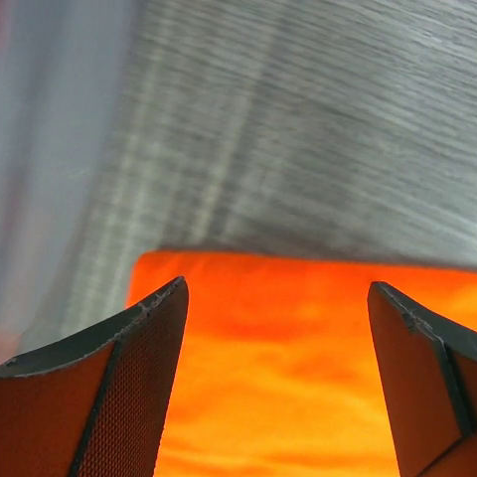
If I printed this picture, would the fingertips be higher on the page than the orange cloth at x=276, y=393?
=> Yes
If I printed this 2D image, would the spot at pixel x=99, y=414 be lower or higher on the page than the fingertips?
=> Lower
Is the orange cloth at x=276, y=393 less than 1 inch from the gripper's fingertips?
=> No
